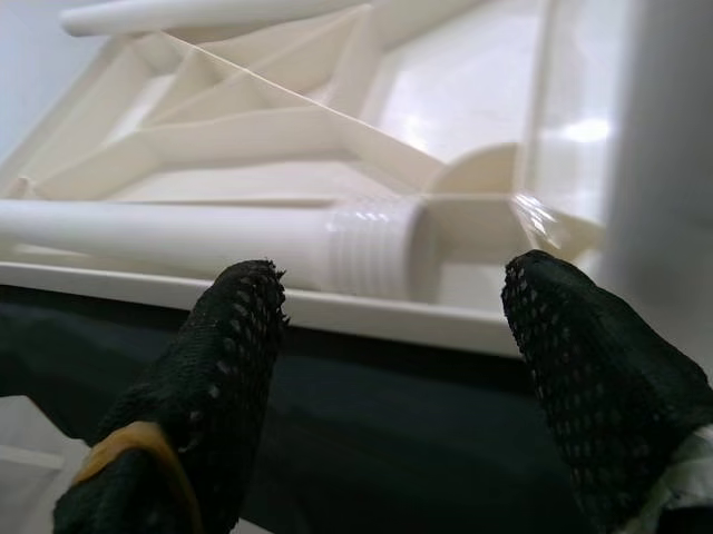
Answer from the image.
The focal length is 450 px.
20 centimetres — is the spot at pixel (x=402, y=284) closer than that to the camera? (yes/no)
Yes
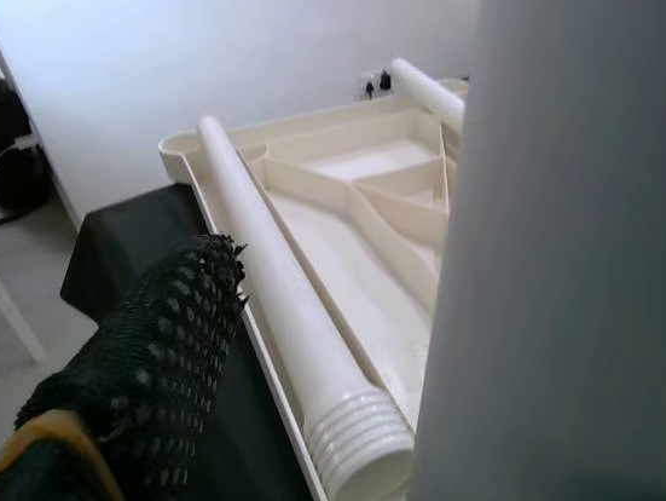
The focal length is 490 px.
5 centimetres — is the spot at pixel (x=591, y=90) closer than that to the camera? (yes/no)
No
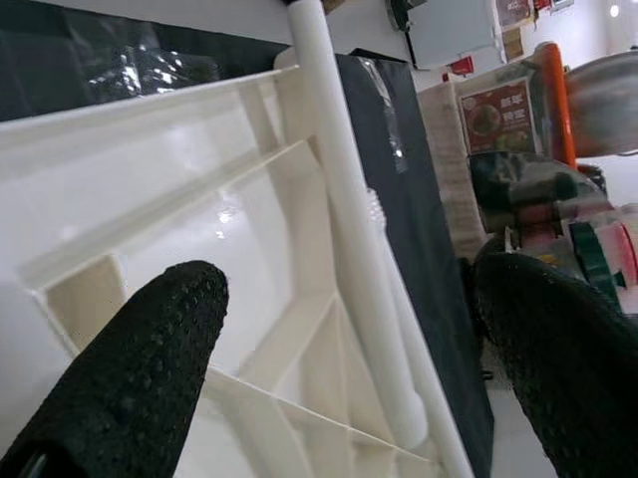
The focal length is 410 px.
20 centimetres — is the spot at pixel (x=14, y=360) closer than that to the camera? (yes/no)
Yes
